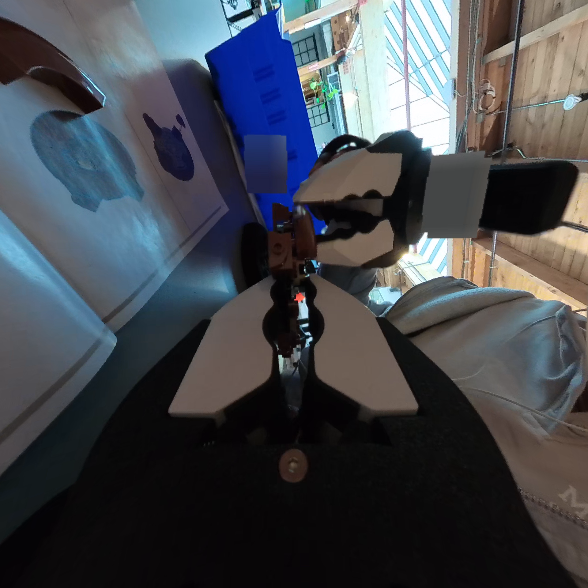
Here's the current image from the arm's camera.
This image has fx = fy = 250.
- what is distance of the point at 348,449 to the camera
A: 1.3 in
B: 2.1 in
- B
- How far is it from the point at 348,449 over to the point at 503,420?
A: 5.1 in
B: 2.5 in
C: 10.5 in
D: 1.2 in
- C
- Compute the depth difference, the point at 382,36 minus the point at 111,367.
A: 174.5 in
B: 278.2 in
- A
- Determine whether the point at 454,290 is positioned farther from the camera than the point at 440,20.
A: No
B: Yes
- A
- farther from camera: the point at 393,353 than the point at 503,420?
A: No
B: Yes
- A
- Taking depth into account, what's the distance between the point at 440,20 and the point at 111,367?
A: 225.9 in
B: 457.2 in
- A
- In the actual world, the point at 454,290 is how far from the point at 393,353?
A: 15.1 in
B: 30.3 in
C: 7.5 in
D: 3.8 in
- A
